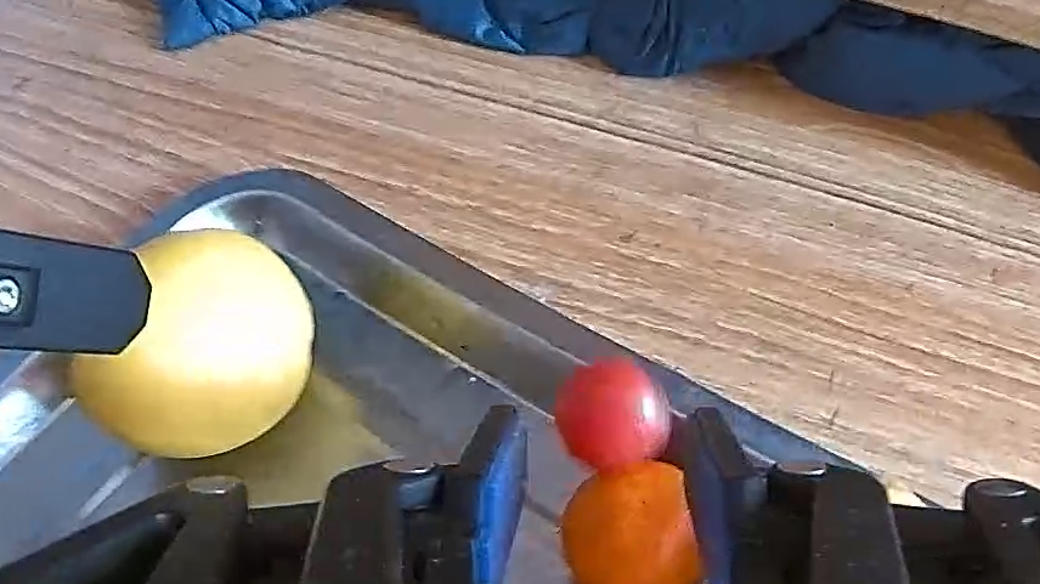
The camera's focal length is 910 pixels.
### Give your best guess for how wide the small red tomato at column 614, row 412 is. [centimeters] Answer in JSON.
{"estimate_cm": 2.4}

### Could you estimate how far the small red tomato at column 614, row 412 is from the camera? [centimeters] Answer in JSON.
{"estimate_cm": 18.4}

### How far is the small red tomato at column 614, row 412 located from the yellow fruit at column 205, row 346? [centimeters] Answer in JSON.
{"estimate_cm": 9.3}

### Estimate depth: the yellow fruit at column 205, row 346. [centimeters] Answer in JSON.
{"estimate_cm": 19.0}

